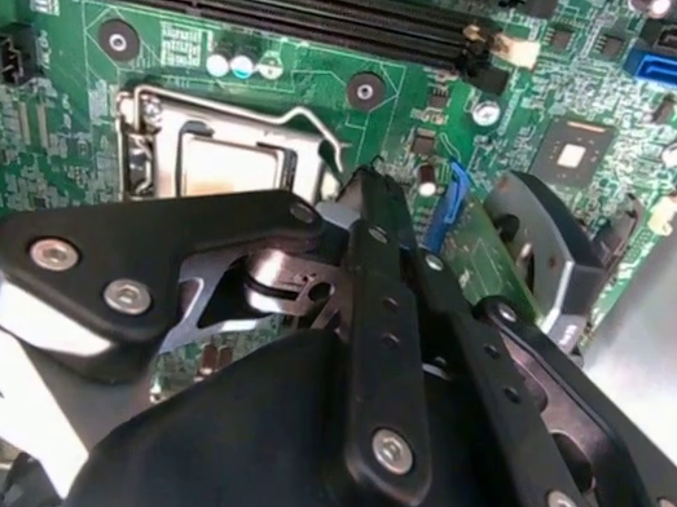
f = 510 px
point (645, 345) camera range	21 cm
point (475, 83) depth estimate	14 cm
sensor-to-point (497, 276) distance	14 cm
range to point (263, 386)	7 cm
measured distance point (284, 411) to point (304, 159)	11 cm
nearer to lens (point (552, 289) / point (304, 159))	Point (552, 289)
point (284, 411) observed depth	7 cm
